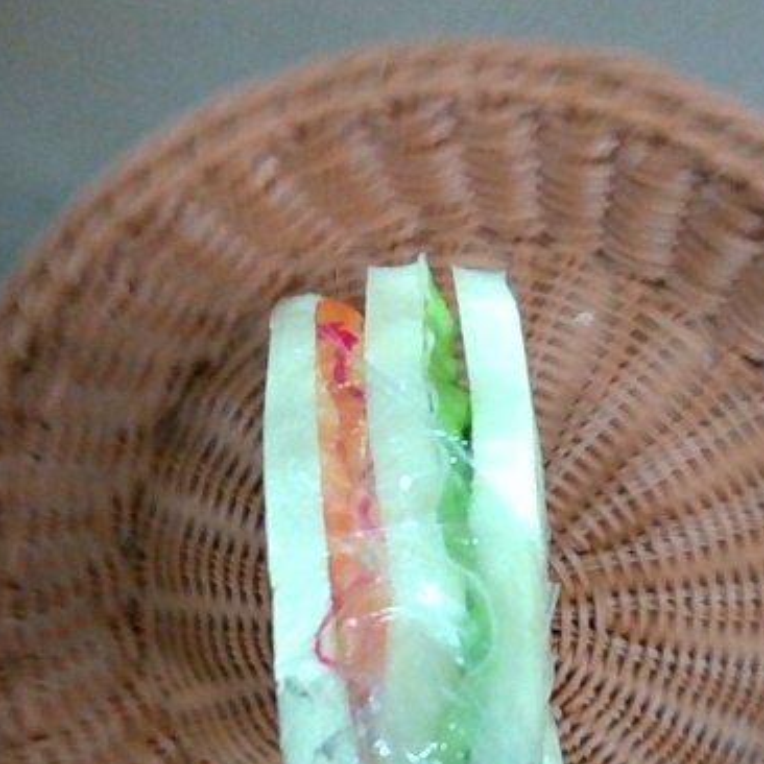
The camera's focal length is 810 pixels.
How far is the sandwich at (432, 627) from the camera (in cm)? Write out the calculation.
Actual size: about 4.0 cm
Edges: (273, 634), (548, 622)
Apparent size = sqrt((548 - 273)^2 + (634 - 622)^2) = 275 px
Depth = focal length * actual size / apparent size = 810 * 4.0 / 275 = 11.8 cm
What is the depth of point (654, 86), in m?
0.181
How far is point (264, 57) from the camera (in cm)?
24.0
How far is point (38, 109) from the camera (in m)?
0.247
